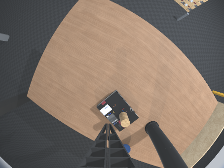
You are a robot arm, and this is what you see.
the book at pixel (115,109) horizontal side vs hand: right
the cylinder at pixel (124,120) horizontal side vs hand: right
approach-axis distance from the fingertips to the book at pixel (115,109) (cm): 34.1
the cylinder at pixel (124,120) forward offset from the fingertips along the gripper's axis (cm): 25.6
